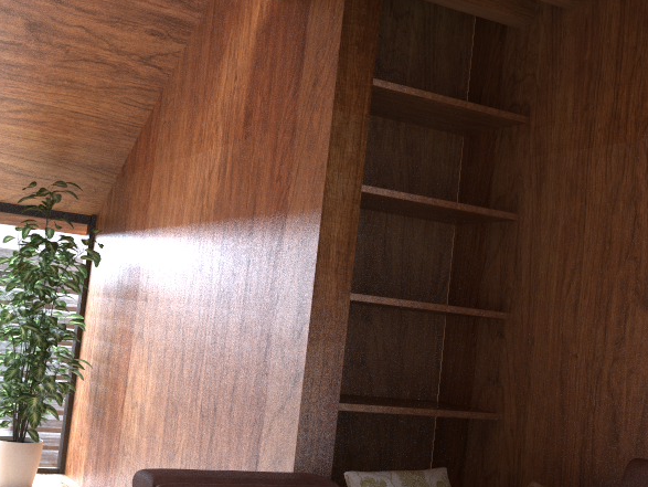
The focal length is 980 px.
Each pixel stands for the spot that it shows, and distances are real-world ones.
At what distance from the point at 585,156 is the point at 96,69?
2613mm

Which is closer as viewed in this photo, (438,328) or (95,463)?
(438,328)

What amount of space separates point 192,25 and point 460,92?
4.75ft

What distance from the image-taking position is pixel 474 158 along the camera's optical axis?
13.2 feet

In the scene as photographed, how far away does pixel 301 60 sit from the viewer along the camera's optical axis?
11.9 ft

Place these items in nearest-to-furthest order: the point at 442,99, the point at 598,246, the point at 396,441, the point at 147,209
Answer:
the point at 598,246, the point at 442,99, the point at 396,441, the point at 147,209

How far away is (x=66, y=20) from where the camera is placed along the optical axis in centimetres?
464

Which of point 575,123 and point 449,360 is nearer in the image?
point 575,123

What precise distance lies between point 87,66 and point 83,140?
58cm

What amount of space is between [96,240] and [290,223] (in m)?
2.69

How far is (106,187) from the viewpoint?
576cm

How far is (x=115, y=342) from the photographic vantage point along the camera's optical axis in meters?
5.27

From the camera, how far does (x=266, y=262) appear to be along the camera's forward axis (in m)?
3.67

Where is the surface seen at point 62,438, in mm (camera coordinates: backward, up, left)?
(-5872, -1169, 1565)

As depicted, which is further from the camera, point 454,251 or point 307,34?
point 454,251

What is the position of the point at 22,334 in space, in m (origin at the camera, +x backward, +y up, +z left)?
(-5.12, -0.47, 1.57)

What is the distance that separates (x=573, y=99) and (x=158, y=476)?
1957 millimetres

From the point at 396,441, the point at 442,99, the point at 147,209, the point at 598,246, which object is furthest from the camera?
the point at 147,209

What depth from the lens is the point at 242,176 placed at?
4.00 m

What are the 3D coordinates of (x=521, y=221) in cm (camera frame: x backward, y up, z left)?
(-370, 8, -75)

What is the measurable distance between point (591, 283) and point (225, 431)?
150 centimetres

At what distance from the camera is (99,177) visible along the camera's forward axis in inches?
223

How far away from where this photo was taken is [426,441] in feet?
13.1
